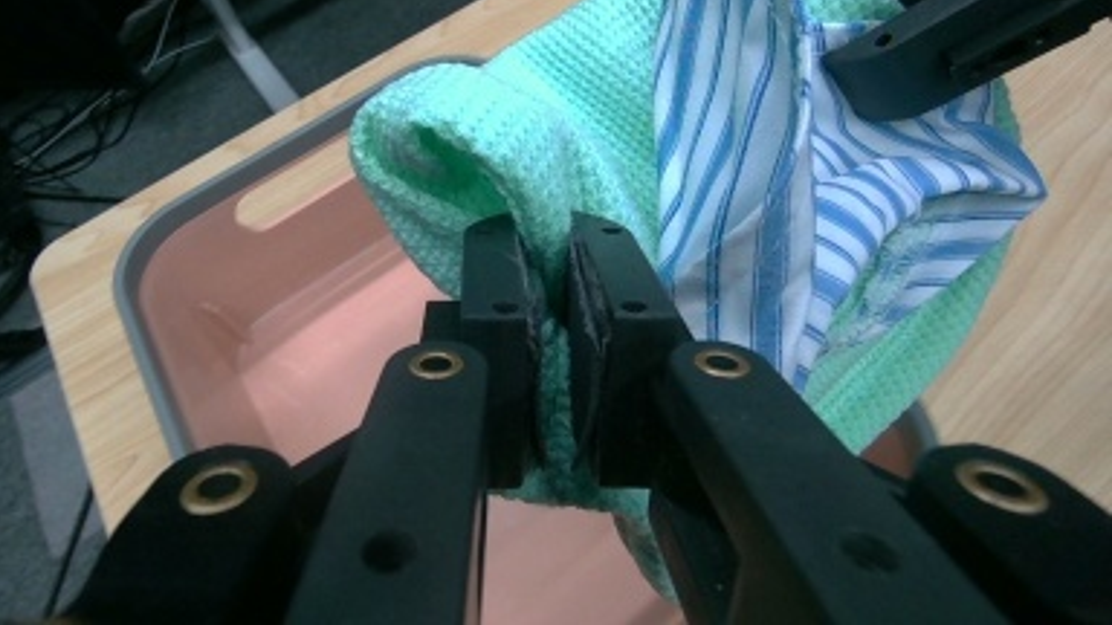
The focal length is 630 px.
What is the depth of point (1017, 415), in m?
0.257
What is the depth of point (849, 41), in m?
0.130
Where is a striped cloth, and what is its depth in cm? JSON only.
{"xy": [902, 212], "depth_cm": 12.7}
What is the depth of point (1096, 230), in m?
0.298
